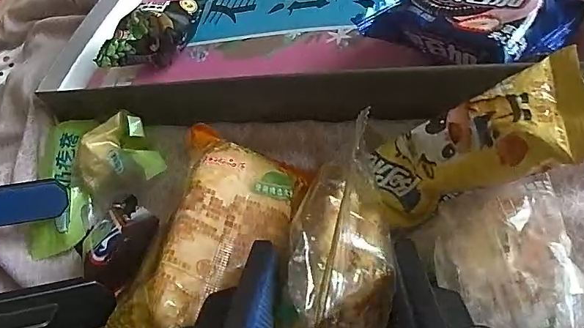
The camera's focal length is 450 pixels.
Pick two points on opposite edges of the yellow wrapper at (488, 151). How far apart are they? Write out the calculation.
True size: about 2.5 cm
Edge pixels: (467, 102), (502, 183)
Size in the image = sqrt((502 - 467)^2 + (183 - 102)^2) = 88 px
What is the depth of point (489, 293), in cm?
10.4
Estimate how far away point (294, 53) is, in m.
0.213
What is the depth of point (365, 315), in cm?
10.1
